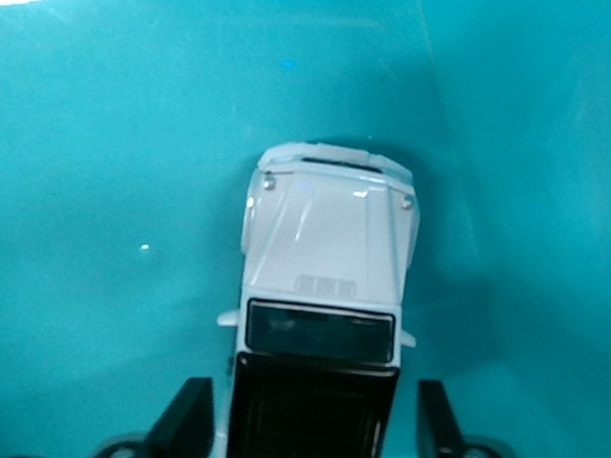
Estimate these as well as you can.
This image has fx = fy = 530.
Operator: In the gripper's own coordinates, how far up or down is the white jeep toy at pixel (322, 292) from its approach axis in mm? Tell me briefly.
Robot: Approximately 40 mm up.
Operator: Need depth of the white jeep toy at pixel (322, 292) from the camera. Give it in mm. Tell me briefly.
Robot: Roughly 144 mm.
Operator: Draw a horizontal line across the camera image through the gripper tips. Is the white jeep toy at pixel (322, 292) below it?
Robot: No.
